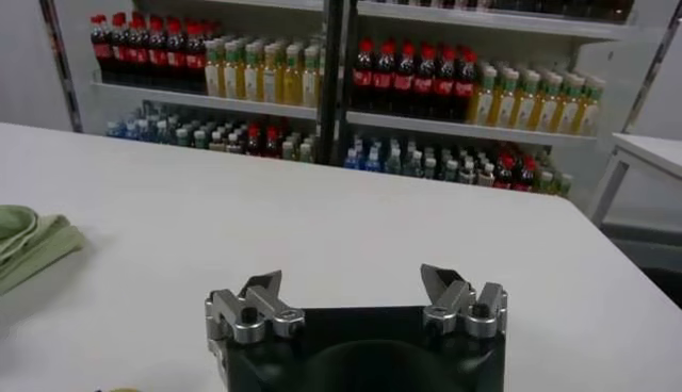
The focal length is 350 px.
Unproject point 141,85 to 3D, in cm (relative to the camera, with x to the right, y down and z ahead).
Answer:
(-77.5, -43.5, 133.4)

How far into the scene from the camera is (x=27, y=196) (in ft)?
1.487

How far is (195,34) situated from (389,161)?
84.7 cm

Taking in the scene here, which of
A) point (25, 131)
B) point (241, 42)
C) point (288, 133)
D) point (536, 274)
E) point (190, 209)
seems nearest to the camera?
point (536, 274)

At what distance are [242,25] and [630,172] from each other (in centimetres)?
208.8

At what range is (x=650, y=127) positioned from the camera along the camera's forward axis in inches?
66.06

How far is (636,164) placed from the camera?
3.268ft

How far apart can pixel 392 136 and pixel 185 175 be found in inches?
42.92

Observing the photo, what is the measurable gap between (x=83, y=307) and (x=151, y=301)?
0.055 m

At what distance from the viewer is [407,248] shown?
428mm

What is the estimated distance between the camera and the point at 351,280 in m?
0.370

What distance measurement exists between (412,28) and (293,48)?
1.655 feet

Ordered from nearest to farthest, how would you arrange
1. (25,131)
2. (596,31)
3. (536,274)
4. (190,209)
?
1. (536,274)
2. (190,209)
3. (25,131)
4. (596,31)

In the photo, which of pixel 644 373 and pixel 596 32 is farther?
pixel 596 32

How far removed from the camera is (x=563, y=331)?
13.05 inches

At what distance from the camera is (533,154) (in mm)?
1441

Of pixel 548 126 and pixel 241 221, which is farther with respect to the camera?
pixel 548 126

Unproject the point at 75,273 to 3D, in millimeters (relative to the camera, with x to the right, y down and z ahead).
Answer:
(-264, 71, 342)

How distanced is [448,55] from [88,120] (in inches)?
55.54

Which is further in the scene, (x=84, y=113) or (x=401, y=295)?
(x=84, y=113)

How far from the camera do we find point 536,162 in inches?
53.53

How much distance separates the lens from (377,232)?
0.453 metres

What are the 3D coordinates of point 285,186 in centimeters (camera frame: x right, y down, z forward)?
(-9.2, -2.0, 54.1)
